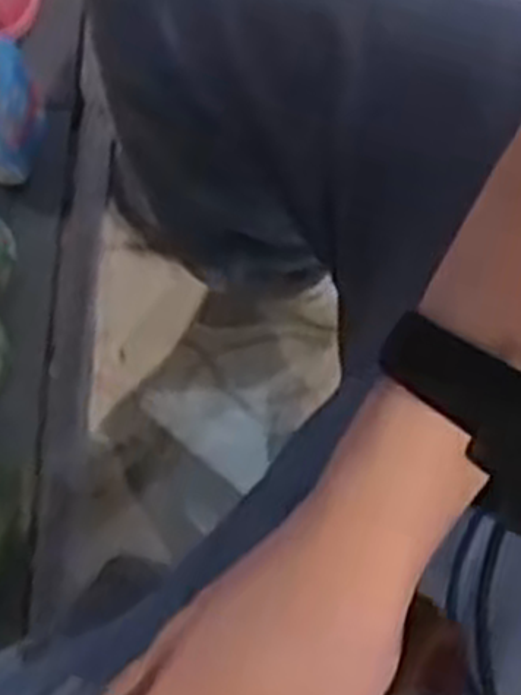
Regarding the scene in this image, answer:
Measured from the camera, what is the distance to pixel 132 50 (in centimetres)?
60.6

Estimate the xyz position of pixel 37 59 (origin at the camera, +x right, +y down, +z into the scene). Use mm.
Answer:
(-218, -281, 1125)

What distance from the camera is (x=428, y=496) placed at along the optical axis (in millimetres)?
378

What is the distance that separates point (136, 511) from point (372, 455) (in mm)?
680

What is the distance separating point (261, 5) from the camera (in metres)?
0.551

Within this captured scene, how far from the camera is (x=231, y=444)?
3.505 ft

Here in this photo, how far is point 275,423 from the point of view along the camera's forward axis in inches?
43.08

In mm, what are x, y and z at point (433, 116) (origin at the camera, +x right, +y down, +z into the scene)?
(82, -109, 542)

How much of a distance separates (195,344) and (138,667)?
634mm

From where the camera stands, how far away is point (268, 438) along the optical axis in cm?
109.0

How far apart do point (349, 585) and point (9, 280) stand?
0.600 meters

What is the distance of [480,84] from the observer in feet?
1.747

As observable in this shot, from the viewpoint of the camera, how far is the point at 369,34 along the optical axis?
0.530 meters

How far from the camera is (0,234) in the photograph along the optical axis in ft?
2.988

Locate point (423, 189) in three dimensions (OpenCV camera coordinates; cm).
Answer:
(7.8, -7.6, 55.3)

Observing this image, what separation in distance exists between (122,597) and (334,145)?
278 millimetres
